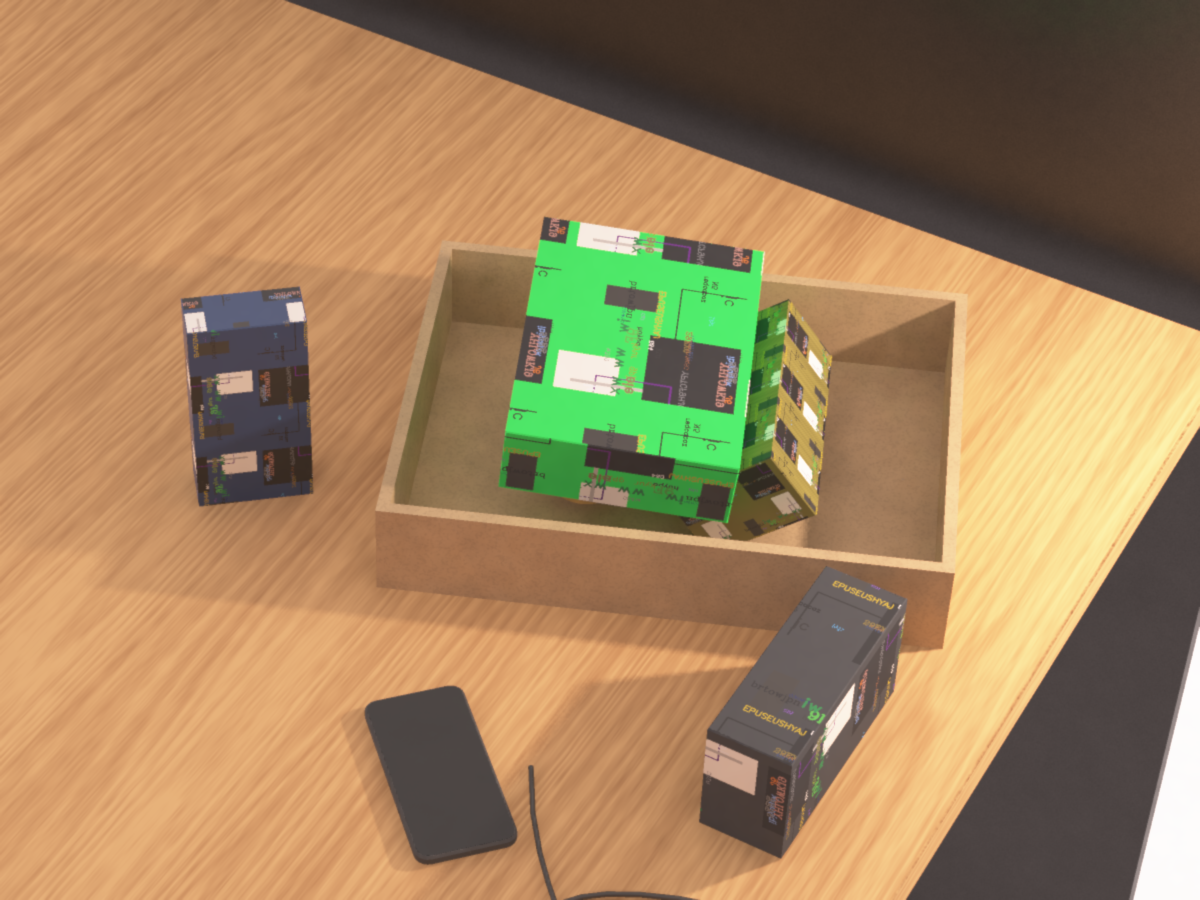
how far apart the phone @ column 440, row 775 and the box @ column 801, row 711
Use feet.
~0.8 feet

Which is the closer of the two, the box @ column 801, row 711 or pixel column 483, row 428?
the box @ column 801, row 711

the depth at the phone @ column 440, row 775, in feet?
~6.7 feet

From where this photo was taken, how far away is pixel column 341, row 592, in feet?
~7.1 feet

